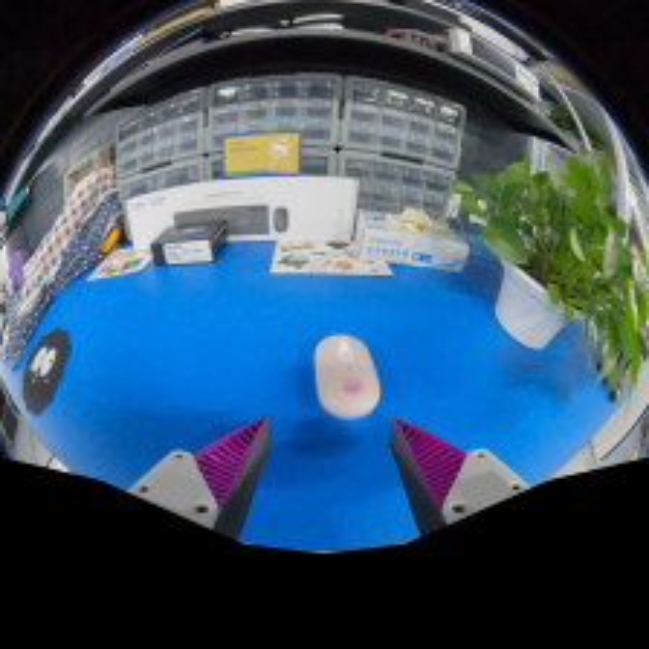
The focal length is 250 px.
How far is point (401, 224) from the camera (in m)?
0.432
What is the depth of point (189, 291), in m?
0.366
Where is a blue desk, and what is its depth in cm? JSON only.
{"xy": [175, 363], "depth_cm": 25.8}
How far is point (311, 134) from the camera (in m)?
0.415
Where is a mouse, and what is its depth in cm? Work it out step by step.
Location: (346, 372)
Edges: (318, 379), (376, 373)
Apparent size = √((376 − 318)² + (379 − 373)²) = 58 px
Actual size ≈ 5.4 cm
Distance = focal length × actual size / apparent size = 250 × 5.4 / 58 = 23.3 cm
